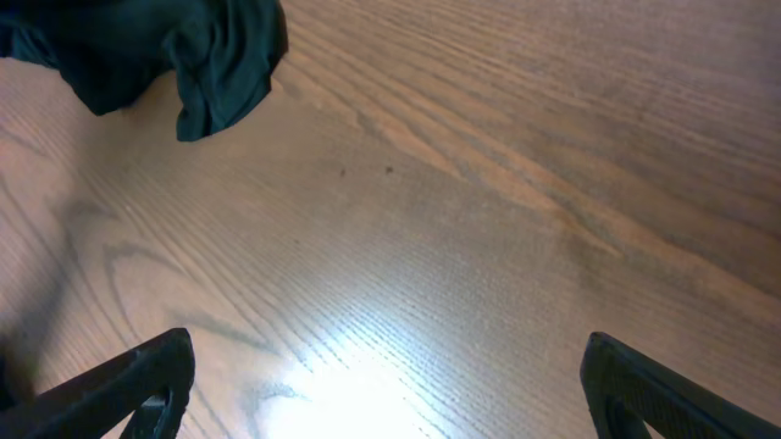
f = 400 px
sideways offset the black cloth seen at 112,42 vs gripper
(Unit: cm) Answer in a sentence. Relative to the jaws, the side-to-side position of the black cloth seen at 112,42 is 25.9 centimeters to the left.
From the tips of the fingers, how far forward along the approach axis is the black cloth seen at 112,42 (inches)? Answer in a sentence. Depth-wise, along the approach, the black cloth seen at 112,42 lies in front of the fingers by 12.9 inches.
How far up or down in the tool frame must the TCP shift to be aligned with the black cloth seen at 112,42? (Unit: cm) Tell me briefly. It's 6.9 centimeters up.
